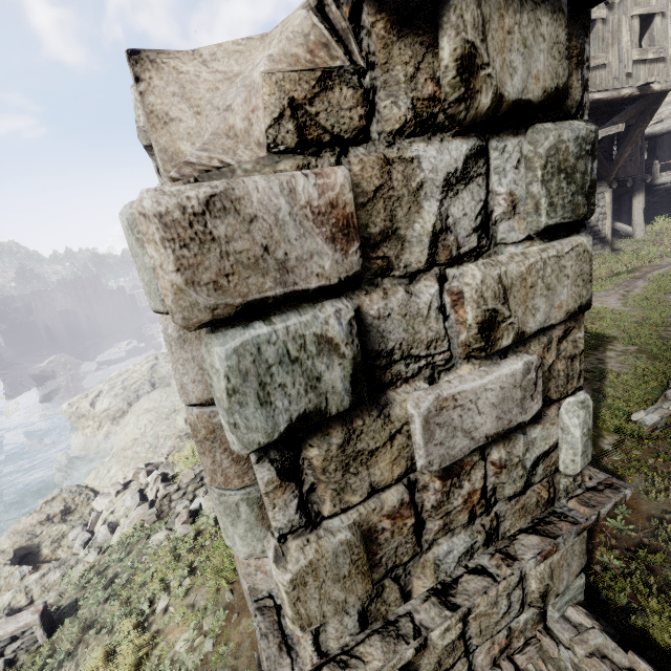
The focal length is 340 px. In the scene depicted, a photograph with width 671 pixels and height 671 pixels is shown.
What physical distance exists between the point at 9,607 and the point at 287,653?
31.3ft

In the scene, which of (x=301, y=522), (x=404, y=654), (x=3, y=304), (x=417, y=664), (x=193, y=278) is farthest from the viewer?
(x=3, y=304)

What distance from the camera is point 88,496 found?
1056cm

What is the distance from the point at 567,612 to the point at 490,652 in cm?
90

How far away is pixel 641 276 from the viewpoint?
1032cm

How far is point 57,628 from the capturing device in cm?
648

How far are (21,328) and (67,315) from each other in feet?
32.9

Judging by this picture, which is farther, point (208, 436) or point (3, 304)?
point (3, 304)

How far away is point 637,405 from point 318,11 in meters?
7.57

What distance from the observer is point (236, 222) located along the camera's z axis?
1.35 m

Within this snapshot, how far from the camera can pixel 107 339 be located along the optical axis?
6894 centimetres

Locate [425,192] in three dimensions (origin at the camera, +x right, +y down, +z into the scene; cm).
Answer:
(46, -74, 173)

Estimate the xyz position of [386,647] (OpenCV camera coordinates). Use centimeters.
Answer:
(31, 191, 205)

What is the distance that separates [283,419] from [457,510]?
1538 mm

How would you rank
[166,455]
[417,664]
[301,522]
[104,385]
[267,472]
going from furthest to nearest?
1. [104,385]
2. [166,455]
3. [417,664]
4. [301,522]
5. [267,472]

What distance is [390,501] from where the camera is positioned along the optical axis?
2.04 meters

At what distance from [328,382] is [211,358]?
21.9 inches

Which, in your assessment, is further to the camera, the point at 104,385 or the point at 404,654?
the point at 104,385

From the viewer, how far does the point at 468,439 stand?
83.0 inches

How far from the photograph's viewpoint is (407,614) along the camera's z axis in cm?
220

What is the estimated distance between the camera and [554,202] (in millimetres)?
2006

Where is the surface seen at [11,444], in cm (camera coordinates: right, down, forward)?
(-2211, 739, 2286)
